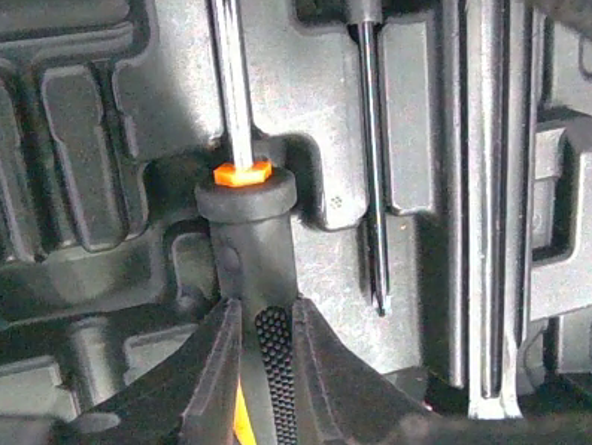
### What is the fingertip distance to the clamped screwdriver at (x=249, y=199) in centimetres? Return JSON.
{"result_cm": 3.2}

